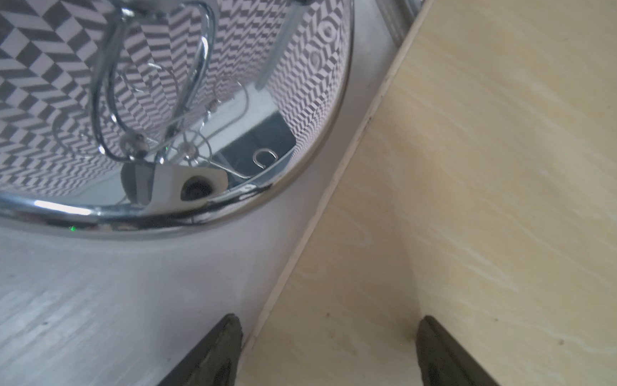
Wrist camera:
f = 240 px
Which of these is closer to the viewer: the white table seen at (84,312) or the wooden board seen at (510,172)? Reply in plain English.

Pretty sure it's the white table.

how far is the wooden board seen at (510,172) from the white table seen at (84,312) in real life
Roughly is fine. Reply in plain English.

It comes to 19 centimeters.

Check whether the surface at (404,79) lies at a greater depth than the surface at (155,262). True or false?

true

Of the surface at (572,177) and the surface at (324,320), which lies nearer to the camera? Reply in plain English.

That's the surface at (324,320).

